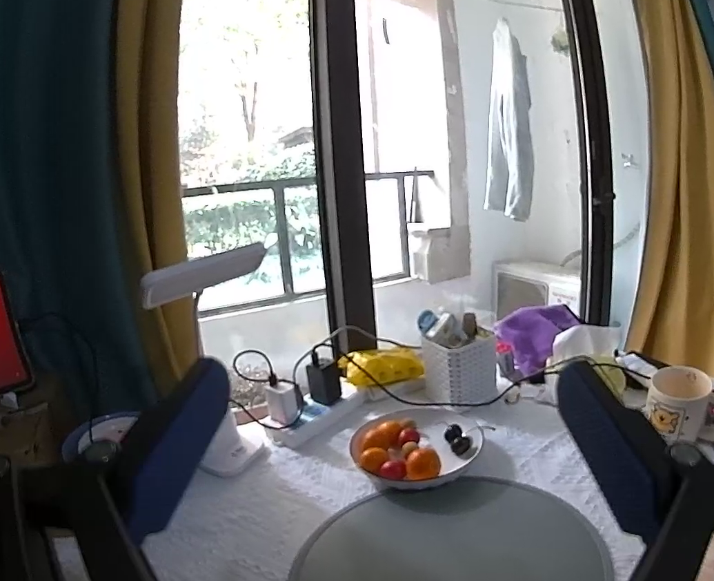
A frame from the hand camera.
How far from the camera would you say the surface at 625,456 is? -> 7 centimeters
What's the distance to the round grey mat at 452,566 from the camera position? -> 35 centimeters
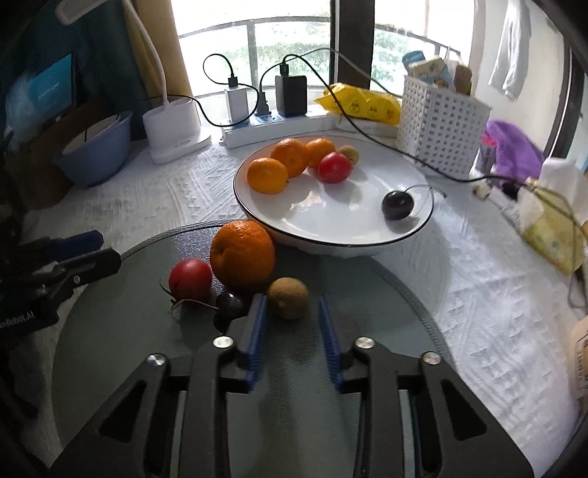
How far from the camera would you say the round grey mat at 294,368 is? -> 11 centimeters
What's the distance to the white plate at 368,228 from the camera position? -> 17 centimeters
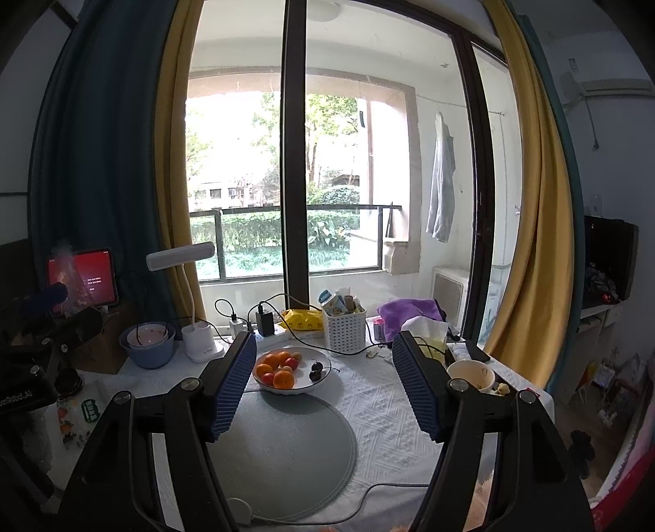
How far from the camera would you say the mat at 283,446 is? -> 34 centimeters
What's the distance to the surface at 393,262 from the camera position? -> 233 centimeters
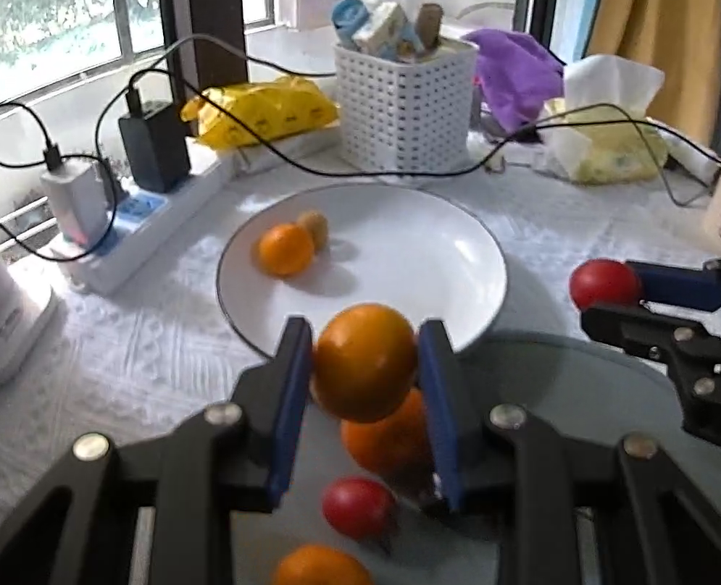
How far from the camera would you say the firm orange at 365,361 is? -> 12 centimeters
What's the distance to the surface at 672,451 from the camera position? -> 19 centimeters
